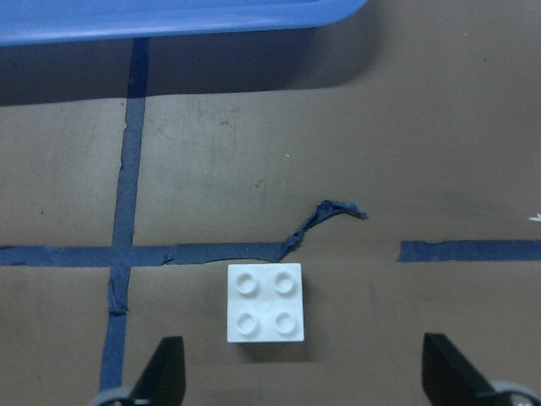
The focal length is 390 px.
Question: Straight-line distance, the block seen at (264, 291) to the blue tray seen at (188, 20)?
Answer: 13.2 centimeters

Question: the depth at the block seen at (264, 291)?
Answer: 16.5 centimeters

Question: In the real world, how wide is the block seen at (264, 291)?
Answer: 3.1 centimeters

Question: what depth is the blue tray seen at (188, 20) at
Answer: 18.7 centimeters

